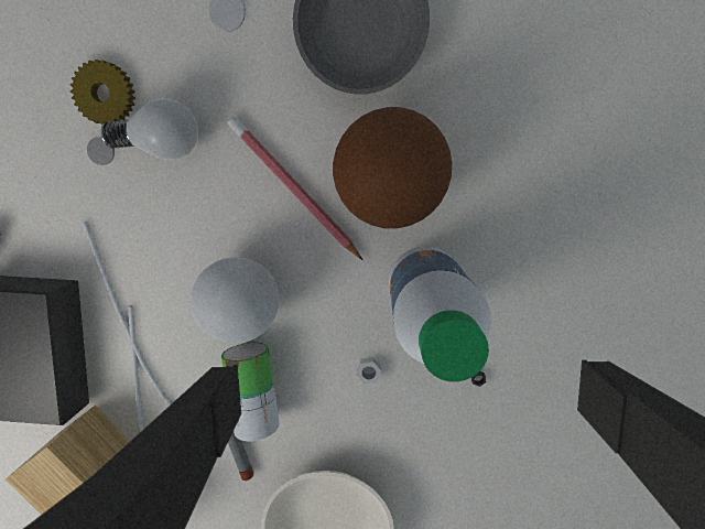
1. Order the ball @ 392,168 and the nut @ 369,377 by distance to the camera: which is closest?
ball
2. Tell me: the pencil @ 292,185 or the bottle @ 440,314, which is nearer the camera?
bottle
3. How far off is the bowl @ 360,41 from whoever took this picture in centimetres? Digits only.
28.2
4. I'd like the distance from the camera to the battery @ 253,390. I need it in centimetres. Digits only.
30.9
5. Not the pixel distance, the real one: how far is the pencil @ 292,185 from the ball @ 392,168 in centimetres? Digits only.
9.1
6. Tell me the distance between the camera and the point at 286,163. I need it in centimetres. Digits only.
30.5
